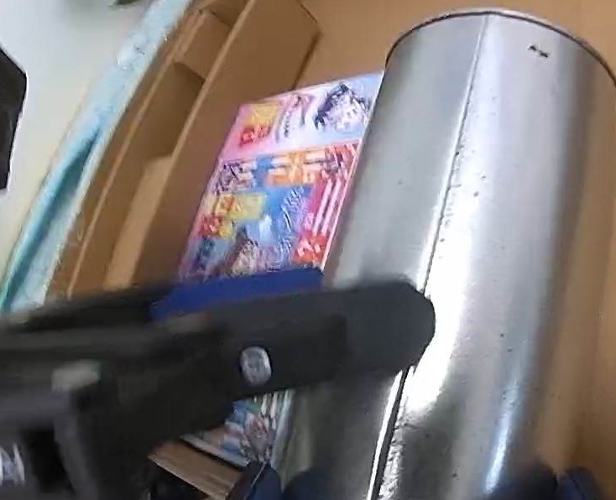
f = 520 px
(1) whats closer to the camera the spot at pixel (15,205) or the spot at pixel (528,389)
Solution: the spot at pixel (528,389)
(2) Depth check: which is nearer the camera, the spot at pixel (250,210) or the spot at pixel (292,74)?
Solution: the spot at pixel (250,210)
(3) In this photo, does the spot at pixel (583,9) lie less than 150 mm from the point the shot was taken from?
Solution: no
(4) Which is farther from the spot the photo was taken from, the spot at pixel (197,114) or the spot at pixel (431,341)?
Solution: the spot at pixel (197,114)
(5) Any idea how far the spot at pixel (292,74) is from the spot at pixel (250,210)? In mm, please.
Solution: around 137 mm
